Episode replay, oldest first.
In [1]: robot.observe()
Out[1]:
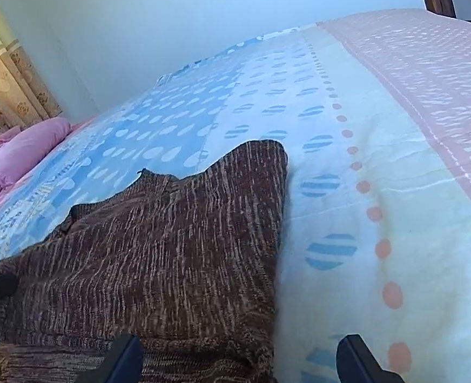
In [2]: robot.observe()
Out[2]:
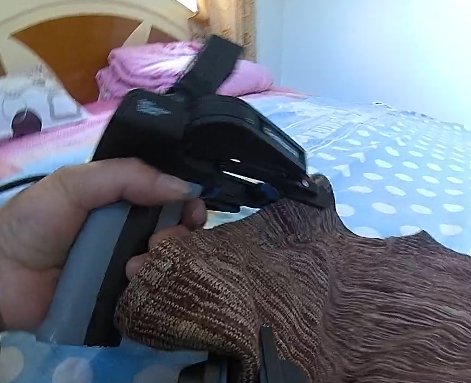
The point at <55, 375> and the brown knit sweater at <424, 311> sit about 23.4 cm from each other.
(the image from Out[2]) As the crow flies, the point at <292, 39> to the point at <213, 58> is 235.7 cm.
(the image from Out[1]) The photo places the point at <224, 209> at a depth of 22.7 cm.
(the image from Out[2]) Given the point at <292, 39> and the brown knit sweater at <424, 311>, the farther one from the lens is the point at <292, 39>.
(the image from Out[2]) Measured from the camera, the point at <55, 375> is 15.6 cm away.
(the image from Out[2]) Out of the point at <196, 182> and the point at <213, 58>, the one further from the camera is the point at <213, 58>.
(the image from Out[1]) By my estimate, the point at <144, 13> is 201.1 cm from the camera.
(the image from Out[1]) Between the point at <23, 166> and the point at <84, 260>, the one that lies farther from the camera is the point at <23, 166>.
